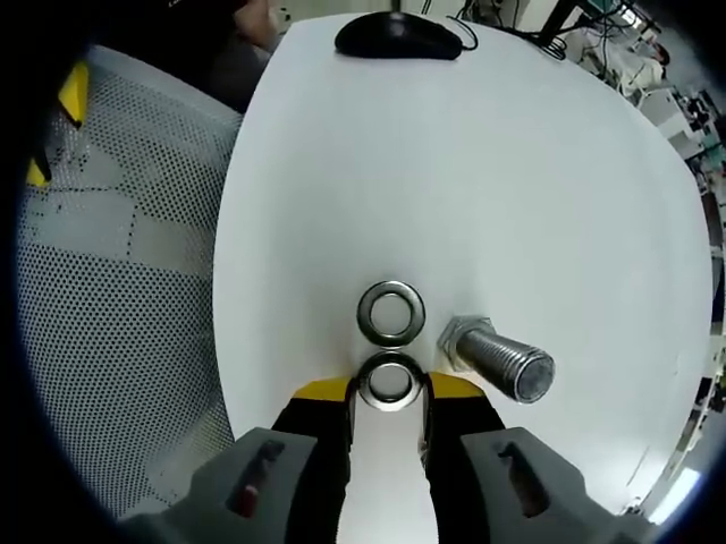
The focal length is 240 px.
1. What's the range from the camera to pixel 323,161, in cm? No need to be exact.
14 cm
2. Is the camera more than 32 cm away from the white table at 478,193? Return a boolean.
false
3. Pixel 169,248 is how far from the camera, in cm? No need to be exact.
12 cm
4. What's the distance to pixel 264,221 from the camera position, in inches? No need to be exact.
5 in
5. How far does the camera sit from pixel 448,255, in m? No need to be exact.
0.13 m
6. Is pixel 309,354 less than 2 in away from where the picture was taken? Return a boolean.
false
